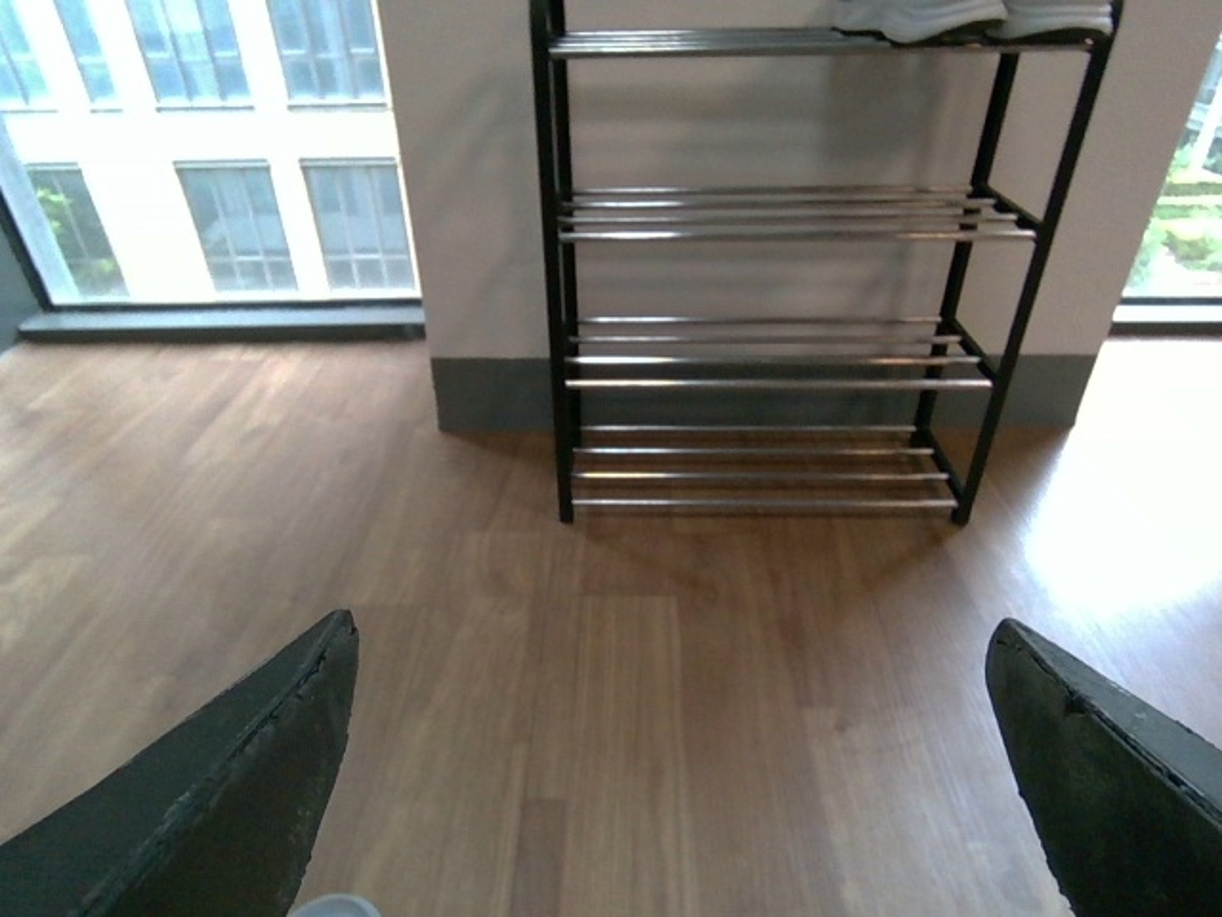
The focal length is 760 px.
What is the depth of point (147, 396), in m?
1.286
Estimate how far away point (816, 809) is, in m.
0.625
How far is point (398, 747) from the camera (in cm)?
68.1
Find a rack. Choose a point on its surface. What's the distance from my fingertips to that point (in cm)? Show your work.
Where the fingertips would meet: at (671, 638), depth ≈ 10.0 cm
Rack: at (613, 467), depth ≈ 106.6 cm
Ahead = object depth − fingertip depth = 106.6 − 10.0 = 96.6 cm
Right of the fingertips ≈ -0.5 cm
Down from the fingertips ≈ -2.3 cm
Straight-line distance = √(ahead² + right² + down²) = √(96.6² + (-0.5)² + (-2.3)²) = 96.6 cm
